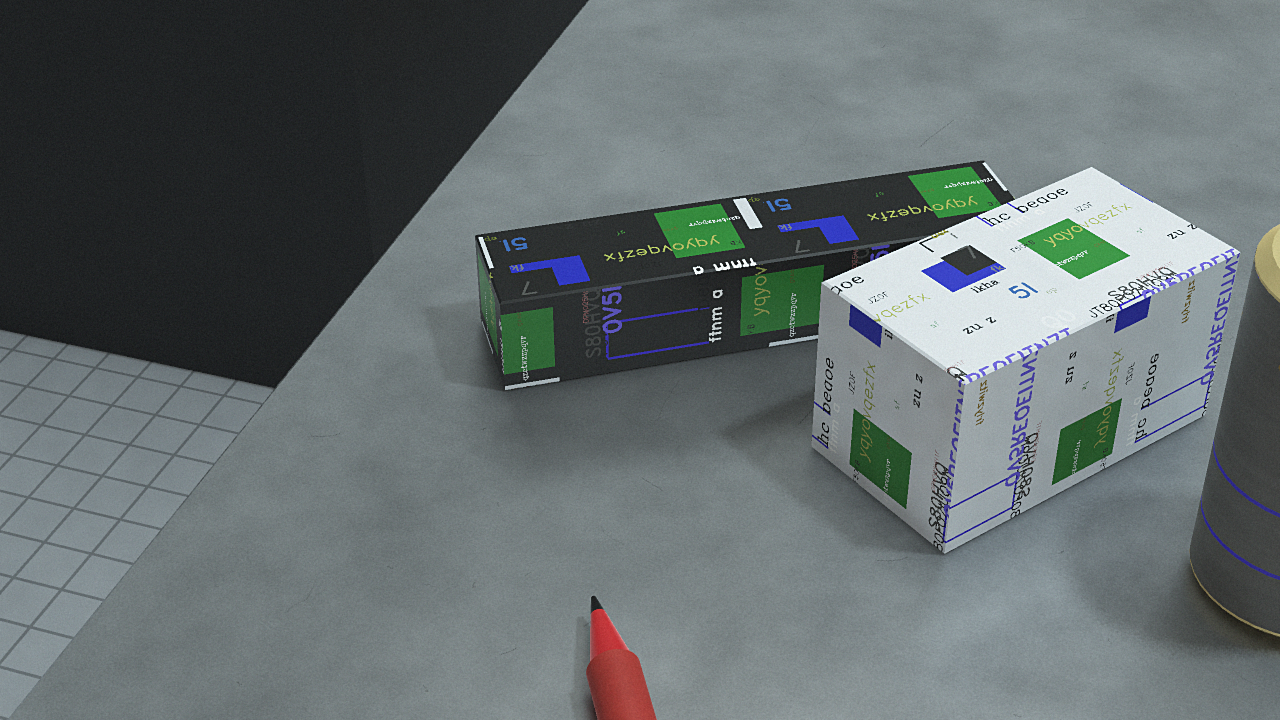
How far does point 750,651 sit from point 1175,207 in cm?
31.7

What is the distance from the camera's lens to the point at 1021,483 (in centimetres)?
63.0

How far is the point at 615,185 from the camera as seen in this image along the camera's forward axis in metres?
0.810

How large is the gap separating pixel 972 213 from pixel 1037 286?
99 mm

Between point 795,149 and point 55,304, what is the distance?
1149 millimetres

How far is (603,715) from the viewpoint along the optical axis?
552mm

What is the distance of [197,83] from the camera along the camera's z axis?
1591 millimetres

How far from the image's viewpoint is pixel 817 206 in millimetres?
722

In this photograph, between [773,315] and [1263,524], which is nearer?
[1263,524]

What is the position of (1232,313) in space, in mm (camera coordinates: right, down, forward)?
(227, -18, 732)

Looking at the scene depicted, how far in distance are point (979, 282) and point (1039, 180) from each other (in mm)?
202

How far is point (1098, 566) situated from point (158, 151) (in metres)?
1.199

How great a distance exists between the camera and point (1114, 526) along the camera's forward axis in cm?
63.5

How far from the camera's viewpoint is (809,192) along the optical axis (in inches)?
28.73

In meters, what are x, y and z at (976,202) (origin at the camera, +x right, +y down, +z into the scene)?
(0.127, -0.060, 0.723)

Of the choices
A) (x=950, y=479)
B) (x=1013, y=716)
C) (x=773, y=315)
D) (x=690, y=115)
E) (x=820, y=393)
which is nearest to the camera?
(x=1013, y=716)

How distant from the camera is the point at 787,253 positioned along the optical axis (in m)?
0.696

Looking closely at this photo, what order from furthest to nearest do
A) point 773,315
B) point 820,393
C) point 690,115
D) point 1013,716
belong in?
1. point 690,115
2. point 773,315
3. point 820,393
4. point 1013,716

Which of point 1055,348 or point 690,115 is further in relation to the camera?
point 690,115

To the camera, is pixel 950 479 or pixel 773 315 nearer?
pixel 950 479

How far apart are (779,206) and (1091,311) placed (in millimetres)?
150

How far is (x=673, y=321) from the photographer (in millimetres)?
697

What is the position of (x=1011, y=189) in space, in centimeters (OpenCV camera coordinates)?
(15.6, -7.2, 80.5)
